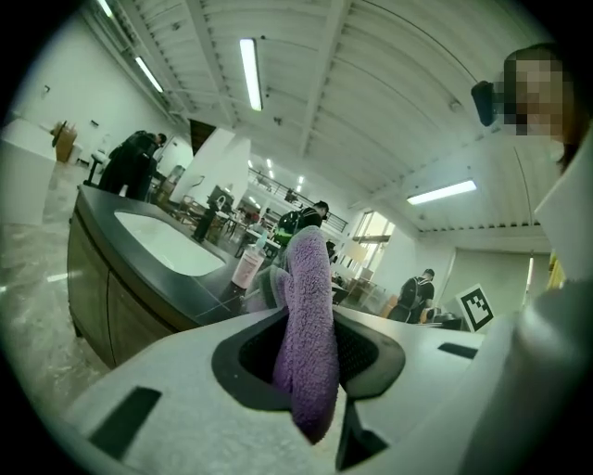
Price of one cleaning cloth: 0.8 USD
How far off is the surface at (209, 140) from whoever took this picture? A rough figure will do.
about 9 feet
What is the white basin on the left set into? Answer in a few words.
A dark countertop
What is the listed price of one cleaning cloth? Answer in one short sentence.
One cleaning cloth is listed at 0.8 USD.
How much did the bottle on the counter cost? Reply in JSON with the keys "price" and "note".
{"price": null, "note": "The photo doesn't show what the bottle cost."}
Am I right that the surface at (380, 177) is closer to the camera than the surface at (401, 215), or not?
yes
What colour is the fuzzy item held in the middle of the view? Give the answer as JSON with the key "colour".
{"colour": "purple"}
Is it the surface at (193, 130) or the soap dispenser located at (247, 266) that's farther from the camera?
the surface at (193, 130)
